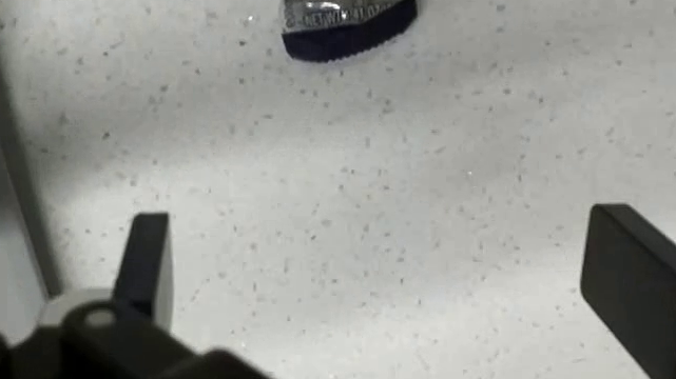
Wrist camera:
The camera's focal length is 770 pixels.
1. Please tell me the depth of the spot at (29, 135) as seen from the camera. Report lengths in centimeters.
26.0cm
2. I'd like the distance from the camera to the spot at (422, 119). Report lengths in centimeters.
29.3cm
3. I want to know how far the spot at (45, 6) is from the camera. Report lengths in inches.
9.2in
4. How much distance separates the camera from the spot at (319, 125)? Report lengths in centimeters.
28.5cm
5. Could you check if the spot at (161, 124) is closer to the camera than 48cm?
yes
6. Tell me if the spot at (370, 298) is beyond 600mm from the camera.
no
